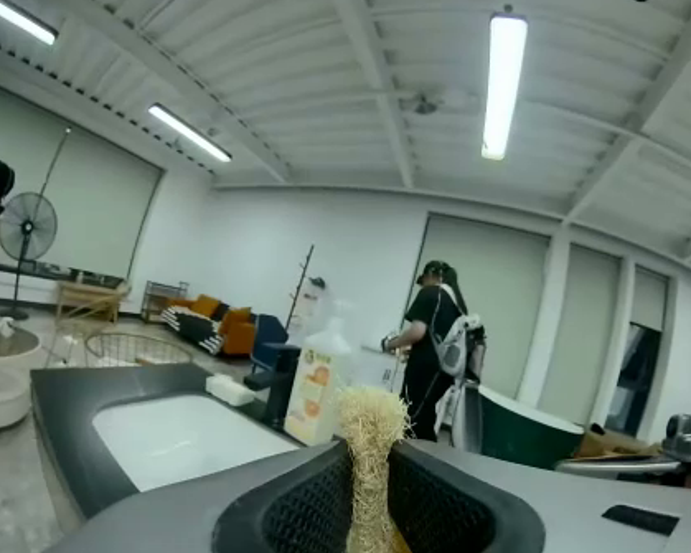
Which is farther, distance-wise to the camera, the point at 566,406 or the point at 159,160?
the point at 159,160

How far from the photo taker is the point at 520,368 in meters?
2.433

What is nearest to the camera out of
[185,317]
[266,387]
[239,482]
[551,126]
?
[239,482]

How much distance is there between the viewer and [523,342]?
8.222 feet

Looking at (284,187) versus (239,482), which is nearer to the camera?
(239,482)

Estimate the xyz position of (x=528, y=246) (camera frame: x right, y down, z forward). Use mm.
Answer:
(2322, -458, 2764)

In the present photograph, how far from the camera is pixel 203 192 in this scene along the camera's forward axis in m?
4.580

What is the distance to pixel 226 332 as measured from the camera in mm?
2977

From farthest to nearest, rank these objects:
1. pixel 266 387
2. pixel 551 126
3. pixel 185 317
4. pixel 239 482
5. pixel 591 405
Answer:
pixel 185 317 → pixel 591 405 → pixel 551 126 → pixel 266 387 → pixel 239 482

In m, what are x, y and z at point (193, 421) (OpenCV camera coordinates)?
(-0.327, 0.290, 0.429)

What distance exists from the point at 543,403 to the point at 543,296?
51.59 inches

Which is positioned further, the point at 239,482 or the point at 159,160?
the point at 159,160

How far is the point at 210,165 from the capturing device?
4.329m

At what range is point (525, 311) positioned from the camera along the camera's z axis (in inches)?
102.16

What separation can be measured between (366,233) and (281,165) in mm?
1719

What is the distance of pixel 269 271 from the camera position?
3.812 meters

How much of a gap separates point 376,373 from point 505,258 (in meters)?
2.166

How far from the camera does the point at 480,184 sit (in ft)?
9.390

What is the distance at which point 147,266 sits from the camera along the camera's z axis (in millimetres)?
3816

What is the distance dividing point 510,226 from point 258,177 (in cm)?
395.9

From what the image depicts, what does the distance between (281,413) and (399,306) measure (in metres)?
2.665

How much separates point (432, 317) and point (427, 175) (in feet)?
7.943

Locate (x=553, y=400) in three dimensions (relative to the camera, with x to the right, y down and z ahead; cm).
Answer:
(247.3, 139.4, 215.1)
